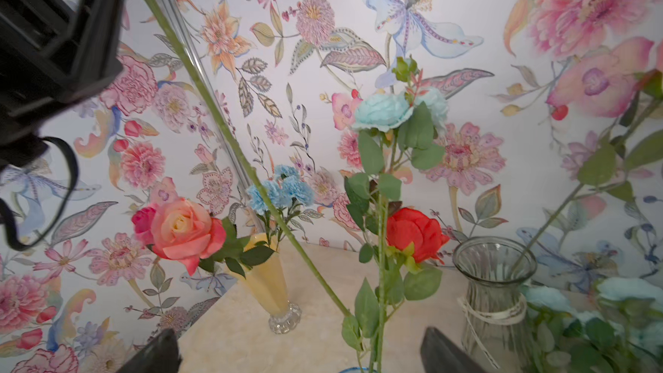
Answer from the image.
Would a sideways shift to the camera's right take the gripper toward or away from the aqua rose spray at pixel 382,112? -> toward
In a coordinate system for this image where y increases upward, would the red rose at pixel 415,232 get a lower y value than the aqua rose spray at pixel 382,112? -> yes
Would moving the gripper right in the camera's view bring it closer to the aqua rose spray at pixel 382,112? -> yes
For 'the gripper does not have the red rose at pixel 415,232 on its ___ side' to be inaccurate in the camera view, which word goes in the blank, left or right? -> right
